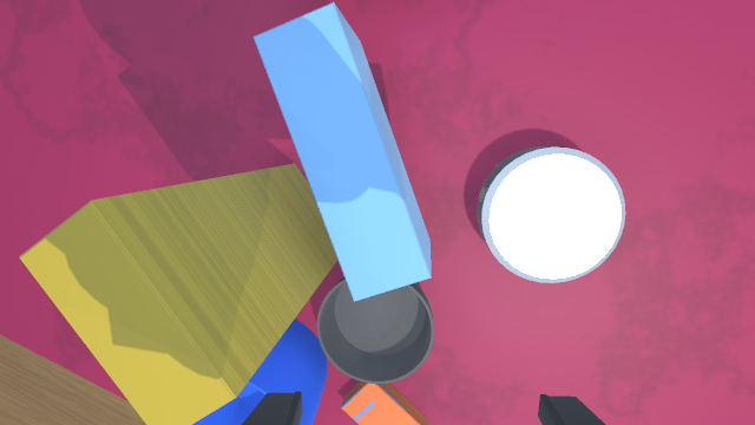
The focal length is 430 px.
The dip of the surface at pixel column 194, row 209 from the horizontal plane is 90 deg.
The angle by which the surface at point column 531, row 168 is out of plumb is 89 deg.
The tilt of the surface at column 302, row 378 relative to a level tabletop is 88 deg.
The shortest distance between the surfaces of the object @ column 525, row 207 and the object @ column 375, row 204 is 3.5 cm.
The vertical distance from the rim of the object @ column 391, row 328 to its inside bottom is 2.9 cm.
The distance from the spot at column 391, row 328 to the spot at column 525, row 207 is 13.2 cm.
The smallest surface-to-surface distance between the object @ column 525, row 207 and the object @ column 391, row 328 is 5.3 cm.
